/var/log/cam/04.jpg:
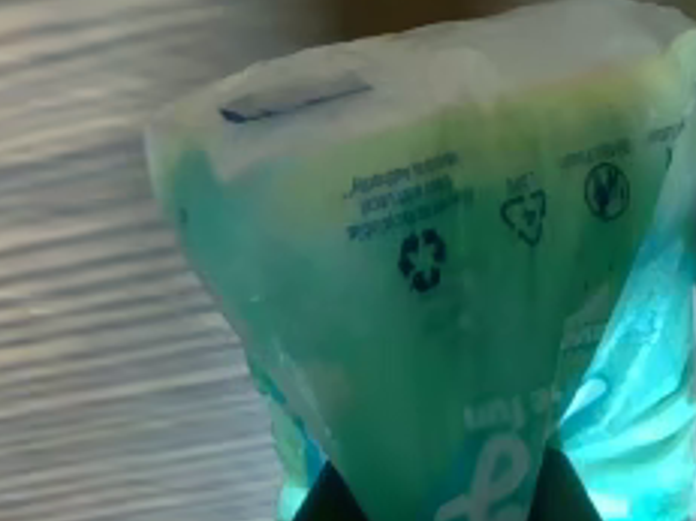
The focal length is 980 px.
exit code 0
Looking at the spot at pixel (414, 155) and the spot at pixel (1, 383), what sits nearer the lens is the spot at pixel (414, 155).
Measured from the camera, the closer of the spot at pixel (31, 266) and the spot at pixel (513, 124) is the spot at pixel (513, 124).
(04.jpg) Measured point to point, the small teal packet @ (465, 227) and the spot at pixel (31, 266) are 9.8 centimeters apart.
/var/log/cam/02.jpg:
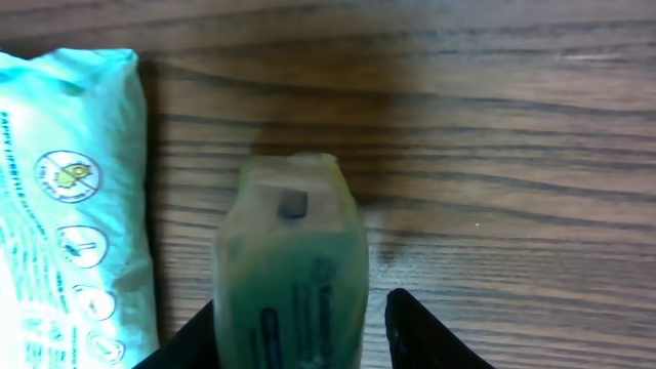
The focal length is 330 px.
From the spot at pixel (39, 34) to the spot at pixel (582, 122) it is 15.1 centimeters.
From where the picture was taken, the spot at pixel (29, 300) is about 9.6 centimeters away.
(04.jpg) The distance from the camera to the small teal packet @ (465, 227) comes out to 7.5 centimeters.
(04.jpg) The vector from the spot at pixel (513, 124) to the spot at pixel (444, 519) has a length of 3.2 centimeters.
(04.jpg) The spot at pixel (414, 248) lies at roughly 7.5 centimeters from the camera.
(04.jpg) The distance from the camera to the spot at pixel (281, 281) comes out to 7.6 centimeters.
